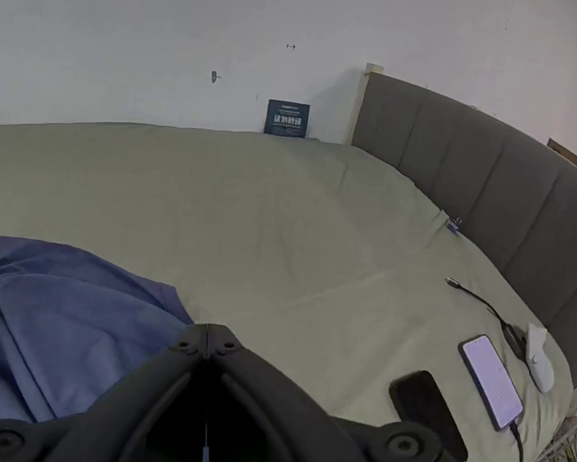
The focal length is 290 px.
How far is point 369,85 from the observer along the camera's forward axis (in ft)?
3.377

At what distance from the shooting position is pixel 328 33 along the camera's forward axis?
3.089 ft

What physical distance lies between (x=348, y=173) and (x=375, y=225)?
10.02 inches

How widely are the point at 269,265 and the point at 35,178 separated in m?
0.520

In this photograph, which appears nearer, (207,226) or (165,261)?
(165,261)

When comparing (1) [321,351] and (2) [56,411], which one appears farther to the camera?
(1) [321,351]

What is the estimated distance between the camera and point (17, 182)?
404mm

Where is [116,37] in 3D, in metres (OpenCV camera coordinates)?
(-0.539, -0.649, 0.688)

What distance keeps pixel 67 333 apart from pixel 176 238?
0.781 ft

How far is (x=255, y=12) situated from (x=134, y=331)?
1027mm

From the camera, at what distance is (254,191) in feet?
2.027

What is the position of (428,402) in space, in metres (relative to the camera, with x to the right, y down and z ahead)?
(0.195, 0.220, 0.317)

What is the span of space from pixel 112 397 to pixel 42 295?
0.929 feet

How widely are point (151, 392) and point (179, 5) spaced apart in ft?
3.474

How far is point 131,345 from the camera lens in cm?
24.7

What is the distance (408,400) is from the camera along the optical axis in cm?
31.6

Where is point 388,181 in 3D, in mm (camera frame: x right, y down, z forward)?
(296, -136, 816)

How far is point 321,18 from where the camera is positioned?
2.944 feet

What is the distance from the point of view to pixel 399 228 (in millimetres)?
623

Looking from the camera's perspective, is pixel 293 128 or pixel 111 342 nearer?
pixel 111 342

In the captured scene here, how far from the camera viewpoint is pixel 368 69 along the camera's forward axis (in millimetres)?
1038

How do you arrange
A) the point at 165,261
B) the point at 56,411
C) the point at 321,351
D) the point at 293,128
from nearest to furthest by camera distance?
the point at 56,411
the point at 321,351
the point at 165,261
the point at 293,128

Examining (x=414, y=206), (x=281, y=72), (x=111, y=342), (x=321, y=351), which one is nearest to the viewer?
(x=111, y=342)
